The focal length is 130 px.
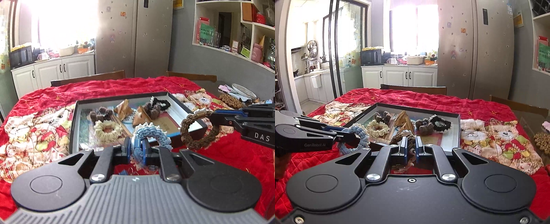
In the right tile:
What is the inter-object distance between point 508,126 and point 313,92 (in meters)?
3.721

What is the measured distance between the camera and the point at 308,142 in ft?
0.365

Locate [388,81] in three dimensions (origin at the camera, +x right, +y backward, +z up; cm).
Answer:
(-36.8, -203.8, 43.3)

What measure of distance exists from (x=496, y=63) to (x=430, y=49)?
1200 millimetres

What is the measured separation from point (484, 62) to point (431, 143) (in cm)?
127.6

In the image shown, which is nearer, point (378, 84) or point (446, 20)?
point (446, 20)

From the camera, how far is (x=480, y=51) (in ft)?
3.758

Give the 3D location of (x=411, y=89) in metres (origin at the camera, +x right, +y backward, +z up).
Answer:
(-0.003, -0.878, 0.131)

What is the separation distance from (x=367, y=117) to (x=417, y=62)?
164.5cm

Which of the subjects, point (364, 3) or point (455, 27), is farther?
point (364, 3)

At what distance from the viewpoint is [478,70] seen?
4.050 ft

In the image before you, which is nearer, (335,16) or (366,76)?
(335,16)

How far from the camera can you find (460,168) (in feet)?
0.221

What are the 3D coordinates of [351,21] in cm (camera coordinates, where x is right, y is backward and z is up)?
(-111.2, -179.0, 162.5)

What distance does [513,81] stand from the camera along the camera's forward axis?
1.145 meters

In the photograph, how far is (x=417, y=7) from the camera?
1.793 metres

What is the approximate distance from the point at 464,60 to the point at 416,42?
3.847ft

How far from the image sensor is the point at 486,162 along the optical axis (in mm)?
65

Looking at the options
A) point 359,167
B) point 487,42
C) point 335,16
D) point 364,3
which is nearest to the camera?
point 359,167

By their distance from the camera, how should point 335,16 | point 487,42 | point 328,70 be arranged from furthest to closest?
1. point 328,70
2. point 335,16
3. point 487,42

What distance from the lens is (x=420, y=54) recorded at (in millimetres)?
2017

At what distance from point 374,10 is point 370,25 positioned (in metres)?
0.335

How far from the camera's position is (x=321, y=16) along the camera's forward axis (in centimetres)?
233.7
